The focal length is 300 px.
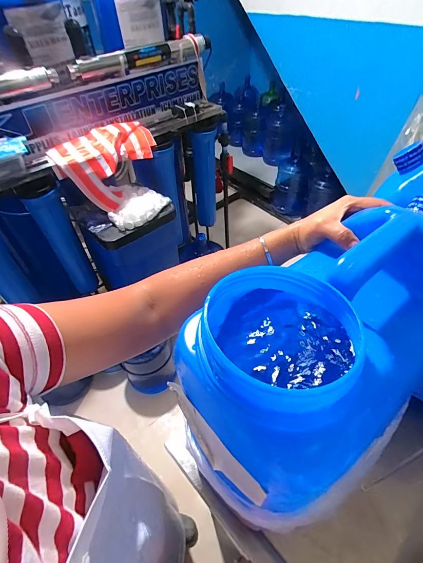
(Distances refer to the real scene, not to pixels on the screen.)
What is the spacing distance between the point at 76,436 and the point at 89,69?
1200 mm

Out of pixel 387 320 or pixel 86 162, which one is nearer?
pixel 387 320

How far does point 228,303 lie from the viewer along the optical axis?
10.28 inches

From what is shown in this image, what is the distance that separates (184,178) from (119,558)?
6.124ft

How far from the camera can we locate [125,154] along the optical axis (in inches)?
42.64

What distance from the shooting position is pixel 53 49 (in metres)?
1.08

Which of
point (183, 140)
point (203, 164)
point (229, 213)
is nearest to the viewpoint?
point (183, 140)

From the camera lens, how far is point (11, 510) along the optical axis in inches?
7.44

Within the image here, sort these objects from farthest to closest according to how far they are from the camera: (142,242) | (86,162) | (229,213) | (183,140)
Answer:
(229,213) → (183,140) → (142,242) → (86,162)

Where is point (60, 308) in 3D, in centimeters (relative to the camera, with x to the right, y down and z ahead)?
(-16.5, 2.9, 32.6)

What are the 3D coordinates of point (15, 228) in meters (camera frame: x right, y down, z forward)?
(-0.784, -0.211, 1.192)

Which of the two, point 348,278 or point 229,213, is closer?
point 348,278

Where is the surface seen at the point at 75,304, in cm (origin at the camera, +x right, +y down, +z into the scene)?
(-15.3, 2.6, 33.5)

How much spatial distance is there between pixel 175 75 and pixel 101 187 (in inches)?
24.49

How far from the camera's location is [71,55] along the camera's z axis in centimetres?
110.0

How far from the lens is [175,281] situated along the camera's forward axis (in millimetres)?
385

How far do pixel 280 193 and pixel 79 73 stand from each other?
190.3cm

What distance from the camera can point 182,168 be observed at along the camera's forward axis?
179.8 cm

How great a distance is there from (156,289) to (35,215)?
3.344 ft

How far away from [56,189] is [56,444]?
1.03 metres

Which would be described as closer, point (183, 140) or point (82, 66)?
point (82, 66)

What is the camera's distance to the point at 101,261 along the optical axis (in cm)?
133.8

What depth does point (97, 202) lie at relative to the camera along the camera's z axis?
3.584 ft
